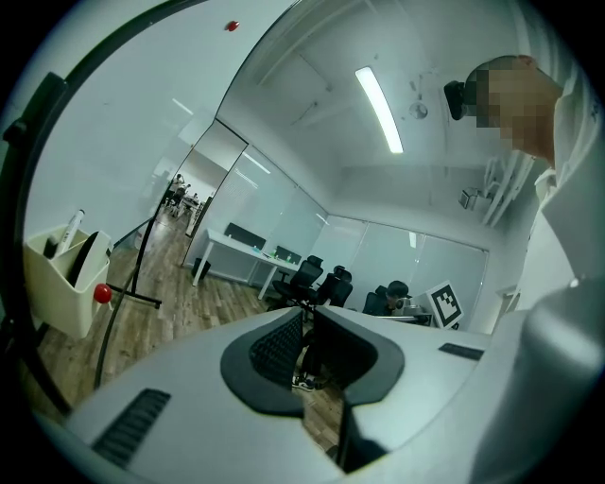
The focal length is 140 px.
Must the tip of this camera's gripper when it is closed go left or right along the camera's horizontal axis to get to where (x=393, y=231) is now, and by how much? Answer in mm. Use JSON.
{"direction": "right", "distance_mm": 1778}

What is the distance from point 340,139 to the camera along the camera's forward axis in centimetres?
269.8

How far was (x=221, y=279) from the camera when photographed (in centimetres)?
232.7

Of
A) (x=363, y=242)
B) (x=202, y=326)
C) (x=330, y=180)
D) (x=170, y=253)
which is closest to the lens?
(x=202, y=326)

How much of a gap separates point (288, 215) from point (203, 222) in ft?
5.413

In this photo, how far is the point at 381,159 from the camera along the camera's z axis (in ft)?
8.937

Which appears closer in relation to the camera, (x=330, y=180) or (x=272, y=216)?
(x=272, y=216)

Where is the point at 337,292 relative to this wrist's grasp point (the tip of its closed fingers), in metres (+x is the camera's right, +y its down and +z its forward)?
(0.516, 0.783, 1.973)

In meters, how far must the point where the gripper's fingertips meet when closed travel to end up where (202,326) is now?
1.656

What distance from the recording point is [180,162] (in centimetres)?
82.5

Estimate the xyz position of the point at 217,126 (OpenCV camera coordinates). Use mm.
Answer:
(-1474, -1929, 1851)

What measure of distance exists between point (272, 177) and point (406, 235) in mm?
2798

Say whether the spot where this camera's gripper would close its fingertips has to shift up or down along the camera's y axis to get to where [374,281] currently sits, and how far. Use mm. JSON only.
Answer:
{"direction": "down", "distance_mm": 764}

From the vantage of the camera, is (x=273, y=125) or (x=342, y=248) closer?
(x=273, y=125)

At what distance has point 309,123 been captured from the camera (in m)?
2.503

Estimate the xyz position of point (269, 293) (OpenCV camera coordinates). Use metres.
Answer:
(-0.712, 1.161, 2.840)

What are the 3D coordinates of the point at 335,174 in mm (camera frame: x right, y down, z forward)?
(839, -1721, 3598)

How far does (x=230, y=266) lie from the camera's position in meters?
2.435

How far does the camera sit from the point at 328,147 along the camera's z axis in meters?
3.169

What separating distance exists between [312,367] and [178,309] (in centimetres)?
143.4

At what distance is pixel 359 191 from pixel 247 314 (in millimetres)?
3503

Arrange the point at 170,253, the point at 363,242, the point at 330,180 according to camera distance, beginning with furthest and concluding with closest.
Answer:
the point at 330,180 > the point at 363,242 > the point at 170,253

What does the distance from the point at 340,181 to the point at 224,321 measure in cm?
403.0

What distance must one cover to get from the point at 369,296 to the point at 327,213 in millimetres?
2325

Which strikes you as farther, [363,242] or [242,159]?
[363,242]

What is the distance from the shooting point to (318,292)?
2473 mm

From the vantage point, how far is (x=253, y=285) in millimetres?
2823
